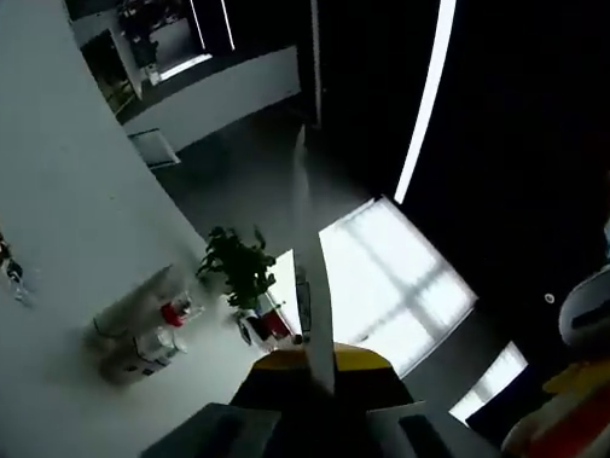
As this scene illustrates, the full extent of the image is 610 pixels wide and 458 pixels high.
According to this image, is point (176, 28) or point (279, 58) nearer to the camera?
point (279, 58)

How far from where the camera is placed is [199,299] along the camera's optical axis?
868 mm

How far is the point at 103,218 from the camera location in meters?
0.440

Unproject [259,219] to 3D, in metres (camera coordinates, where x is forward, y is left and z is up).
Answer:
(2.975, 0.540, 0.113)

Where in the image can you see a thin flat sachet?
(313,295)

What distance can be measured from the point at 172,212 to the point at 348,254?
79.64 inches

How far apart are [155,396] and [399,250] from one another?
280.7cm

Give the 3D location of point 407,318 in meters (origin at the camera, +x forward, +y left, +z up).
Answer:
(2.393, -1.060, -0.934)

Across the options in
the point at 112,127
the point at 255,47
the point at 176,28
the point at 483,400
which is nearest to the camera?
the point at 112,127

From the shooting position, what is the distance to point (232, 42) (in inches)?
157.35

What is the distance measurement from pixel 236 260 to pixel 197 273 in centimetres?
19.4

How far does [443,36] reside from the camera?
110.9 centimetres

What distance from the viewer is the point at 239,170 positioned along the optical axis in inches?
130.35

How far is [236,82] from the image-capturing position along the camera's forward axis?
101.21 inches

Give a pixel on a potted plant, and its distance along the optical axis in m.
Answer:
[240, 267], 1.031 m

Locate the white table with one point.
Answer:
(33, 180)

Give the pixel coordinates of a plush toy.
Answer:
(582,422)

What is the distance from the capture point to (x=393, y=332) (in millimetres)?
2336

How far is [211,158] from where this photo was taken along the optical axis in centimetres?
342.0

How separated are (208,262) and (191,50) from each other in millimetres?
5720

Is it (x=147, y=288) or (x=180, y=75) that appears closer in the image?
(x=147, y=288)
